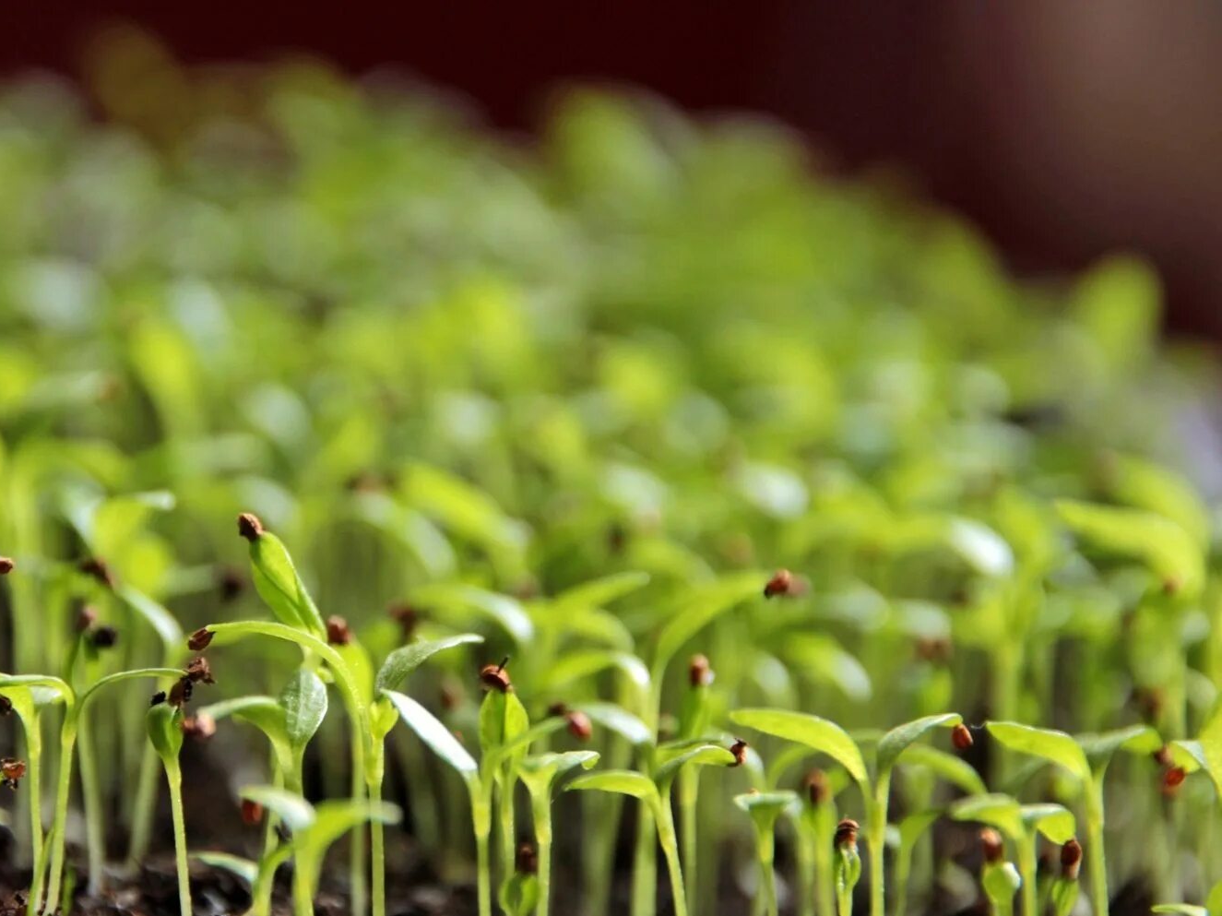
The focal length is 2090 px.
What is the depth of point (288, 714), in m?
0.20
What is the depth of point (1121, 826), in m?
0.27
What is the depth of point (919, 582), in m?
0.31
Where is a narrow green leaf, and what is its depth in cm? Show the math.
Pixel: (809, 736)
Edges: (734, 710), (866, 765)
Apparent span = √((866 − 734)² + (765 − 710)²) = 143 px
Real span ≈ 1.4 cm
Depth = focal length × real span ÷ apparent span = 2090 × 1.4 ÷ 143 = 20.5 cm
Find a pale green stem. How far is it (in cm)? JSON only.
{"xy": [643, 906], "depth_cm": 23.2}
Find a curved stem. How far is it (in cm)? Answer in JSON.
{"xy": [1098, 901], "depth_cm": 21.4}
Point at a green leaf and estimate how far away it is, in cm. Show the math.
Pixel: (1139, 540)
Edges: (1057, 503), (1205, 572)
Apparent span = √((1205 − 1057)² + (572 − 503)²) = 163 px
Real span ≈ 1.9 cm
Depth = focal length × real span ÷ apparent span = 2090 × 1.9 ÷ 163 = 24.4 cm
